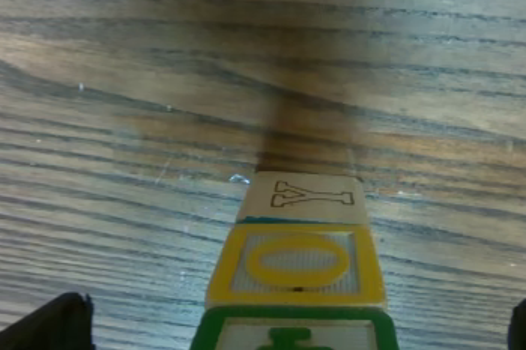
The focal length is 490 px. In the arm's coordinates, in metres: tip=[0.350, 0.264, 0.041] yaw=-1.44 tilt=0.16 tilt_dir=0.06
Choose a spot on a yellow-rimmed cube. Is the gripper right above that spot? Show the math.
Yellow-rimmed cube: pixel (290, 265)
Going straight down, the gripper lands at: (312, 221)
Gap right in the image ~ -0.004 m
Gap up in the image ~ 0.013 m, after correcting for the viewing angle (in raw pixels, the point is below the landing spot)
Image right, in the arm's axes = (cos(yaw), sin(yaw)) = (cos(-1.44), sin(-1.44)) = (0.130, -0.991)
Image up, in the arm's axes = (-sin(yaw), cos(yaw)) = (0.991, 0.130)
Move = gap right * image right + gap up * image up = -0.004 * (0.130, -0.991) + 0.013 * (0.991, 0.130) = (0.012, 0.006) m
Goal = tip + move = (0.350, 0.264) + (0.012, 0.006) = (0.362, 0.270) m
Distance to move = sqrt(0.012**2 + 0.006**2) = 0.013 m
Lined up (within 0.02 m)? 0.013 < 0.02, so yes
